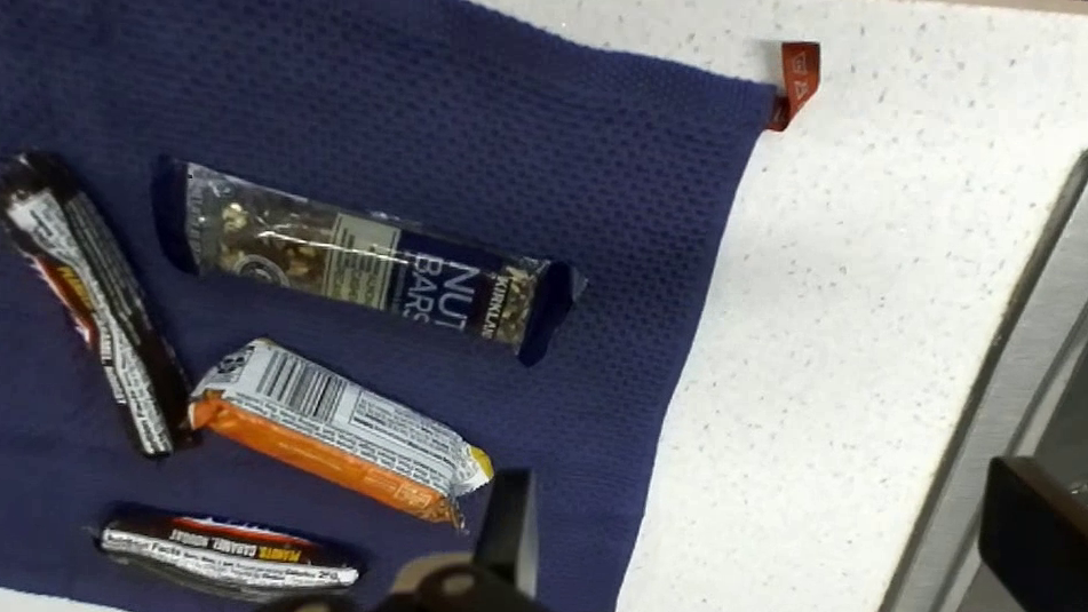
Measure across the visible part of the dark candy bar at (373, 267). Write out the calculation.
Real size ≈ 15.7 cm
Endpoints: (155, 209), (563, 318)
Size in the image = √((563 − 155)² + (318 − 209)²) = 422 px
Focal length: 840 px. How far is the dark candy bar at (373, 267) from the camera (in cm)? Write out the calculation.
Depth = focal length × real size / size in the image = 840 × 15.7 / 422 = 31.3 cm
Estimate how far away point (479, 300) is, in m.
0.324
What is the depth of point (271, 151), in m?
0.305
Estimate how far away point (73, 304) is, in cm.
32.0
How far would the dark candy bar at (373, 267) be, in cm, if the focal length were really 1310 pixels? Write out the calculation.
Depth = focal length × real size / size in the image = 1310 × 15.7 / 422 = 48.7 cm
